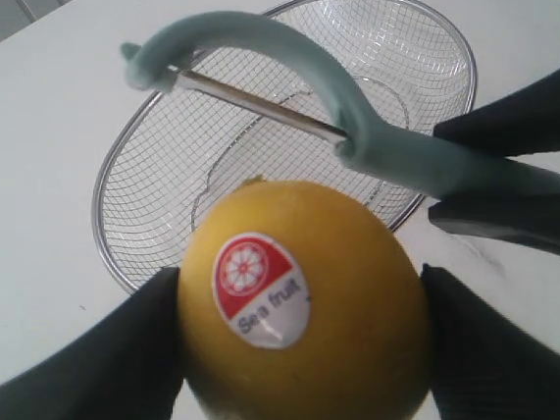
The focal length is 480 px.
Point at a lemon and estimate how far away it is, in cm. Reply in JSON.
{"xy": [298, 302], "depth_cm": 9.0}
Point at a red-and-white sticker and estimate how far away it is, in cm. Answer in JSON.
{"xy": [261, 288], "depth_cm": 9.1}
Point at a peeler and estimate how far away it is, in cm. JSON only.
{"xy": [377, 146], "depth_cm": 11.5}
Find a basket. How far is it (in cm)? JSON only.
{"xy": [455, 47], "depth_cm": 37.8}
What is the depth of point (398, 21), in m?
0.421
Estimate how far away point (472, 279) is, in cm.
32.2
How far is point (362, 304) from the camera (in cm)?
9.2
